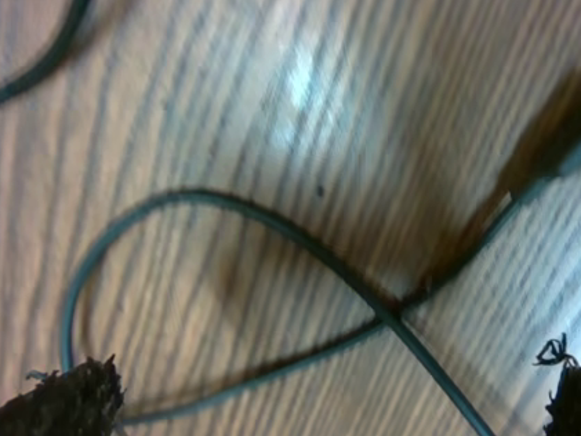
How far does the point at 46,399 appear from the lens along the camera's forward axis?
0.077m

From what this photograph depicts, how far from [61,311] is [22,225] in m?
0.031

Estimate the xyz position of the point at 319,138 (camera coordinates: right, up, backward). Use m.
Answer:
(0.008, 0.022, -0.123)

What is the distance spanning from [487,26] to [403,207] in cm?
5.0

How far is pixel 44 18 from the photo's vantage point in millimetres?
133

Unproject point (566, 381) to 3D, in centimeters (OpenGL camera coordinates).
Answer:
(5.7, -3.4, -8.5)

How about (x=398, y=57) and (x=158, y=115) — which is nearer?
(x=398, y=57)

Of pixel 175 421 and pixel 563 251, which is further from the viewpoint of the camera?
pixel 175 421

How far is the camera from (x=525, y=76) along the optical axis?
0.105m

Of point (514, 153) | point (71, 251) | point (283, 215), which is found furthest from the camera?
point (71, 251)

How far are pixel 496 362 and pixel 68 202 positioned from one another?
5.56 inches

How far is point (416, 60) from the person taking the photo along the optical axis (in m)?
0.111

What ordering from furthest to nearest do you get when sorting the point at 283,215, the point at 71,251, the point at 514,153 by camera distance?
the point at 71,251 → the point at 283,215 → the point at 514,153

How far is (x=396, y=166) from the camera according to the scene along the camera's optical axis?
0.392 ft

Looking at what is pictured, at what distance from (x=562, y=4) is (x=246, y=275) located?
0.364 feet

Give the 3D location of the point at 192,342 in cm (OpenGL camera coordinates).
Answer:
(-3.2, -4.2, -15.3)

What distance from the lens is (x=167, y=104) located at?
131 mm

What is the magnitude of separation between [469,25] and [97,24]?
0.099 m

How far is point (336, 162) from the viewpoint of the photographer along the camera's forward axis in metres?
0.124

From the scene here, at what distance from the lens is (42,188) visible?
14.9 cm

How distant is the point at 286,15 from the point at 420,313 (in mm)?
91

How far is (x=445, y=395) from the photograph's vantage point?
136 mm

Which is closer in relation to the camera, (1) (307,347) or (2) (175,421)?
(1) (307,347)
